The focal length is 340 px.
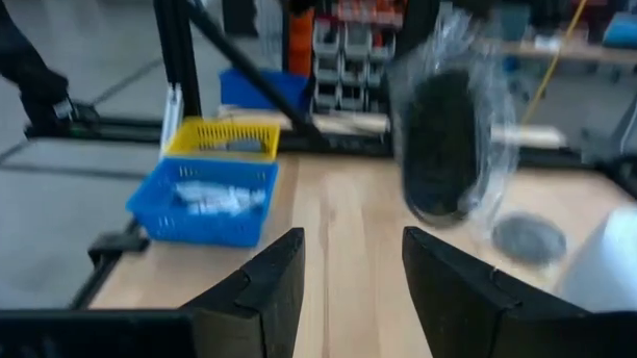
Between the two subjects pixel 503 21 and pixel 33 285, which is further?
pixel 503 21

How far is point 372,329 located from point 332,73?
6.851 ft

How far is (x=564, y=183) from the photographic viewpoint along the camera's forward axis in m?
0.560

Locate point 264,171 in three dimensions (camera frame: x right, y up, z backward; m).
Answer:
(-0.071, 0.010, -0.449)

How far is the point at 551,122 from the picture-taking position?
3.101 m

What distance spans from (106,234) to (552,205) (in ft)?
2.023

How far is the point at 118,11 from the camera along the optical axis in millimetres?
5506

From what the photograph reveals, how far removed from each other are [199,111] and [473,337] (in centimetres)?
54.9

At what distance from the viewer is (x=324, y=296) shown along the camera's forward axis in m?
0.347

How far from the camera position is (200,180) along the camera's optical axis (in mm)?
457

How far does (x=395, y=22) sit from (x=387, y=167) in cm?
171.6

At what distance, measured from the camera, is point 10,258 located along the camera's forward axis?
142.1cm

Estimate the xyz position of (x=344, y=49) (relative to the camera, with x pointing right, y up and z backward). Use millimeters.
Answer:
(162, 818, -2120)

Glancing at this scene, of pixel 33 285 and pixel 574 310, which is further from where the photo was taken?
pixel 33 285

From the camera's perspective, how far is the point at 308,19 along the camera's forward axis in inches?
88.49

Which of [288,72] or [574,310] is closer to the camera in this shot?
[574,310]

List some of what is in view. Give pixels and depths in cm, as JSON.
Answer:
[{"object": "dark round flat disc", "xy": [530, 238], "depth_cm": 43.8}]

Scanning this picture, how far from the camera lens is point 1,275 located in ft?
4.425
